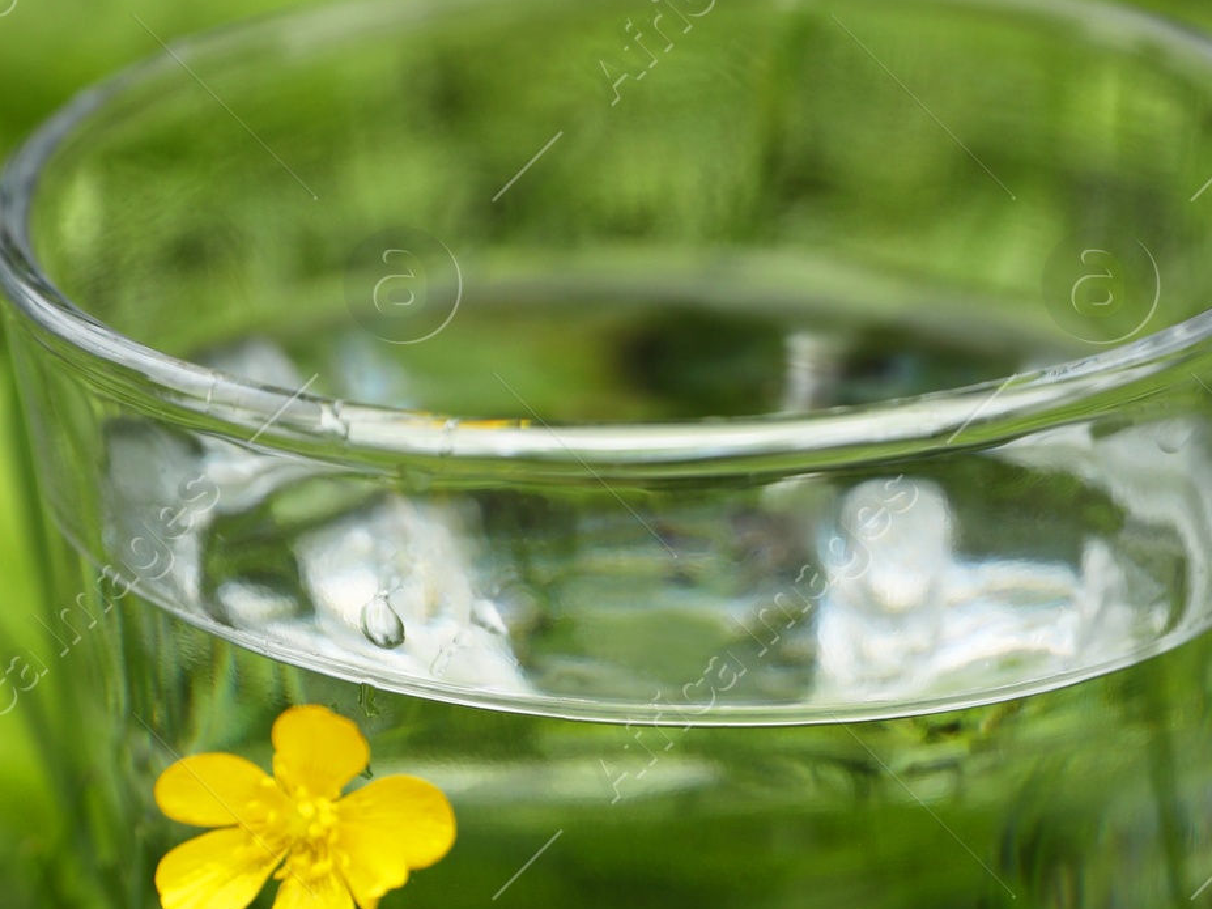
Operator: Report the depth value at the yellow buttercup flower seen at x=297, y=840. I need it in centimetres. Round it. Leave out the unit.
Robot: 21
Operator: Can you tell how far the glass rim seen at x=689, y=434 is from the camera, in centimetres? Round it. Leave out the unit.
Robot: 20
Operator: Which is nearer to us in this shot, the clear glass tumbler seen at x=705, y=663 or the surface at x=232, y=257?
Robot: clear glass tumbler seen at x=705, y=663
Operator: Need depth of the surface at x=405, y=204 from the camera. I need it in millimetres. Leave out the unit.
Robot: 294
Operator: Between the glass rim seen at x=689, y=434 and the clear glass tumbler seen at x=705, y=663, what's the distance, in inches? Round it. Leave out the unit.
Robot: 1
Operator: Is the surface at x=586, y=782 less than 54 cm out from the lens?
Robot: yes
